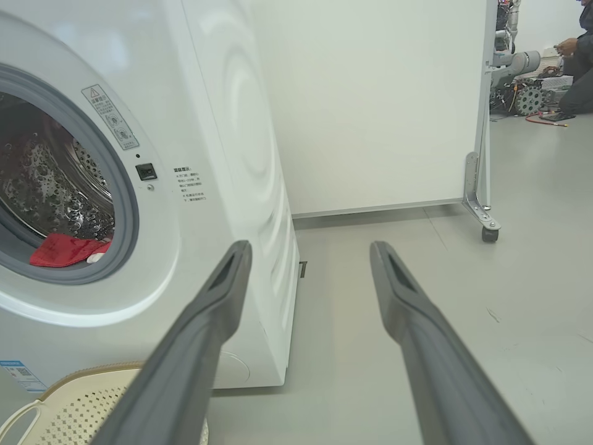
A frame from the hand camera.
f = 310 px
Seen from the camera, the surface at column 120, row 154 lies at a depth of 386 millimeters.
Checking the surface at column 39, row 417 against the surface at column 414, row 156, the farther from the camera turns out to be the surface at column 414, row 156.
Seen from the camera, the surface at column 526, row 37 lies at a depth of 2628 millimeters.
The surface at column 507, row 319 appears at a camera distance of 644 millimeters.
In the real scene, the surface at column 526, row 37 and the surface at column 540, row 275 are separated by 2893 millimeters, point to point.
